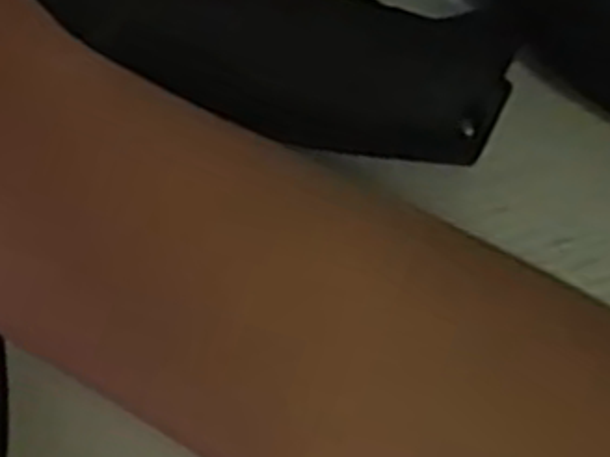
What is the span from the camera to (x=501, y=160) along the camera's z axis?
315mm

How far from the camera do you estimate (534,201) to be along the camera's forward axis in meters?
0.312

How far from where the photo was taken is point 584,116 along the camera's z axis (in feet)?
1.045

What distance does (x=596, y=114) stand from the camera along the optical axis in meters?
0.318

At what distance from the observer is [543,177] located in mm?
315

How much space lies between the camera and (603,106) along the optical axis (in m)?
0.311
